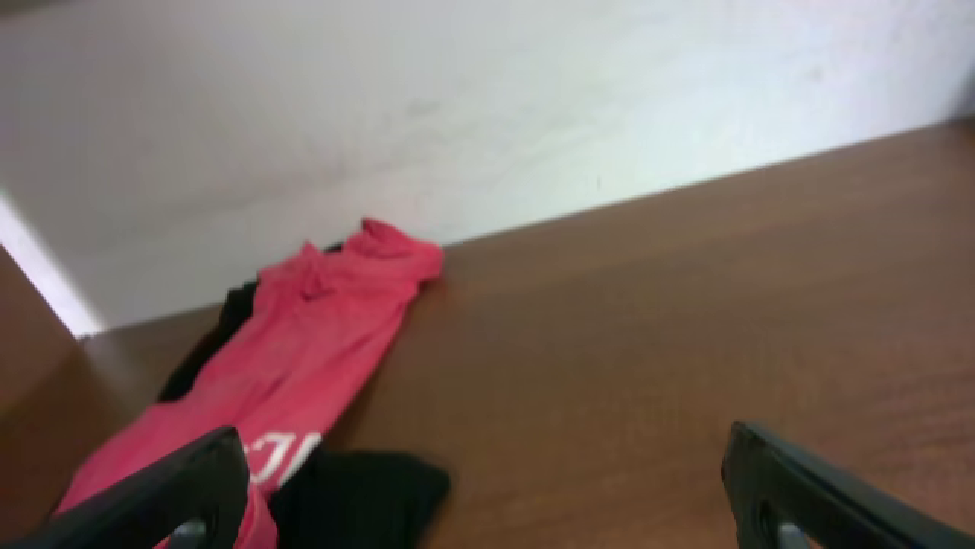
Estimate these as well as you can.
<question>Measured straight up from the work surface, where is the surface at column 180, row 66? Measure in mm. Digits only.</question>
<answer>278</answer>
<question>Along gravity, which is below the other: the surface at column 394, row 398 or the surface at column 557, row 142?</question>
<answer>surface at column 394, row 398</answer>
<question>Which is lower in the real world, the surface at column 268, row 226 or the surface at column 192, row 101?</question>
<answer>surface at column 268, row 226</answer>
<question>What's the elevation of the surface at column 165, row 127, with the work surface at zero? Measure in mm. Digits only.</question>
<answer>225</answer>
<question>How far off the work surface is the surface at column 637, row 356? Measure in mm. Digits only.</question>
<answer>0</answer>
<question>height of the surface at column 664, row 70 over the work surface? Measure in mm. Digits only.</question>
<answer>143</answer>
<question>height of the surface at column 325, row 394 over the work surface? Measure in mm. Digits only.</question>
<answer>23</answer>
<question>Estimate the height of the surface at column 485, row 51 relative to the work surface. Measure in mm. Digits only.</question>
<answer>211</answer>
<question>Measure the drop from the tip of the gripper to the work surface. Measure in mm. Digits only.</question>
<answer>178</answer>
